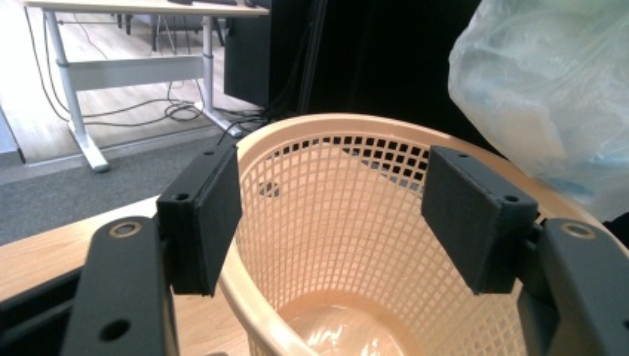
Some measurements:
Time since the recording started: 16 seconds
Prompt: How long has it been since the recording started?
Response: 16 seconds

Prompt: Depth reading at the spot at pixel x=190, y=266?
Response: Roughly 8.1 cm from the viewpoint.

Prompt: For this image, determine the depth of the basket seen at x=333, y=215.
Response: Around 35.6 cm.

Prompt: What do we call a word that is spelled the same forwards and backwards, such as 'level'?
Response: A word that reads the same in both directions is called a palindrome.

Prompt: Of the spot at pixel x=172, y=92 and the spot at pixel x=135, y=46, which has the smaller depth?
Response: Looks like the spot at pixel x=172, y=92.

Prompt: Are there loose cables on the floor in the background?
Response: Yes, there are.

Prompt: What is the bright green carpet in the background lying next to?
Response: The carpet is actually grey, not green, and it lies next to a light wood-look floor.

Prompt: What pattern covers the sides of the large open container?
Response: A grid of small holes

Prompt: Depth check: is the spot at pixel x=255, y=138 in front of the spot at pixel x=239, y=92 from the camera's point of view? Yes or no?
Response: Yes

